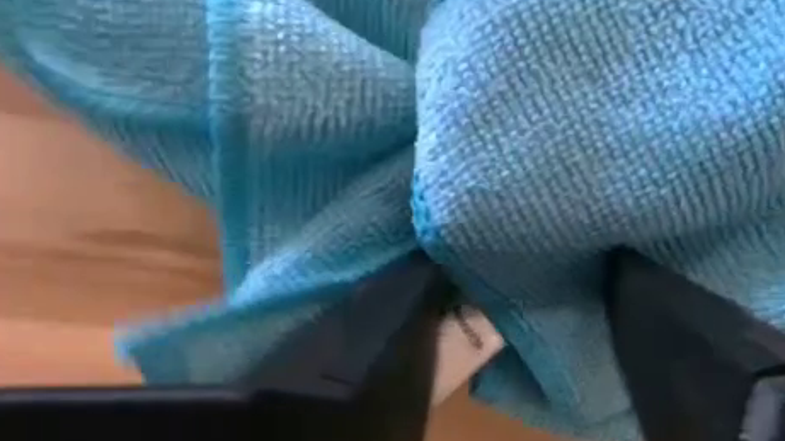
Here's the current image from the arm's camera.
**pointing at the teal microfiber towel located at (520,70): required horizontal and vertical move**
0.1 inches left and 1.6 inches up

